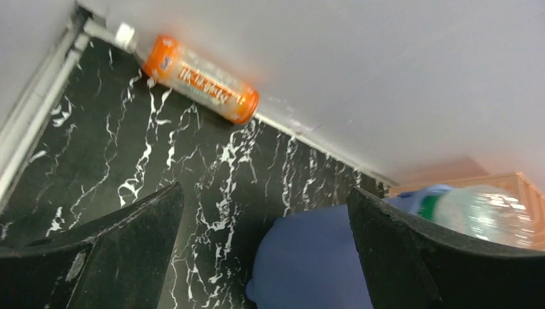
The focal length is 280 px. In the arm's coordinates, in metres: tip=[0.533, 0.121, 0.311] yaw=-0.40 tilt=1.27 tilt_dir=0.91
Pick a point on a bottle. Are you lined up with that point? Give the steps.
Bottle: pixel (173, 64)
Where the gripper would land if lowered straight down: (133, 222)
Error right in the image ≈ 0.008 m
Error up in the image ≈ 0.205 m
Image right, in the arm's axes = (cos(yaw), sin(yaw)) = (cos(-0.40), sin(-0.40)) = (0.921, -0.389)
Image up, in the arm's axes = (-sin(yaw), cos(yaw)) = (0.389, 0.921)
Move = error right × image right + error up × image up = 0.008 × (0.921, -0.389) + 0.205 × (0.389, 0.921) = (0.087, 0.186) m
Goal = tip + move = (0.533, 0.121) + (0.087, 0.186) = (0.620, 0.307) m
Length of the move = √(0.087² + 0.186²) = 0.205 m
Lined up (within 0.02 m)? 0.205 ≥ 0.02, so no
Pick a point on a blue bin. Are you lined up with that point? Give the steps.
Blue bin: pixel (307, 276)
Where the gripper would land if lowered straight down: (133, 222)
Error right in the image ≈ 0.162 m
Error up in the image ≈ -0.063 m
Image right, in the arm's axes = (cos(yaw), sin(yaw)) = (cos(-0.40), sin(-0.40)) = (0.921, -0.389)
Image up, in the arm's axes = (-sin(yaw), cos(yaw)) = (0.389, 0.921)
Move = error right × image right + error up × image up = 0.162 × (0.921, -0.389) + (-0.063) × (0.389, 0.921) = (0.125, -0.121) m
Goal = tip + move = (0.533, 0.121) + (0.125, -0.121) = (0.658, 0.000) m
Length of the move = √(0.125² + (-0.121)²) = 0.174 m
Lined up (within 0.02 m)? 0.174 ≥ 0.02, so no
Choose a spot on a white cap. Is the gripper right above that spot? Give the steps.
White cap: pixel (125, 30)
Where the gripper would land if lowered straight down: (133, 222)
Error right in the image ≈ -0.055 m
Error up in the image ≈ 0.240 m
Image right, in the arm's axes = (cos(yaw), sin(yaw)) = (cos(-0.40), sin(-0.40)) = (0.921, -0.389)
Image up, in the arm's axes = (-sin(yaw), cos(yaw)) = (0.389, 0.921)
Move = error right × image right + error up × image up = -0.055 × (0.921, -0.389) + 0.240 × (0.389, 0.921) = (0.043, 0.242) m
Goal = tip + move = (0.533, 0.121) + (0.043, 0.242) = (0.576, 0.363) m
Length of the move = √(0.043² + 0.242²) = 0.246 m
Lined up (within 0.02 m)? 0.246 ≥ 0.02, so no
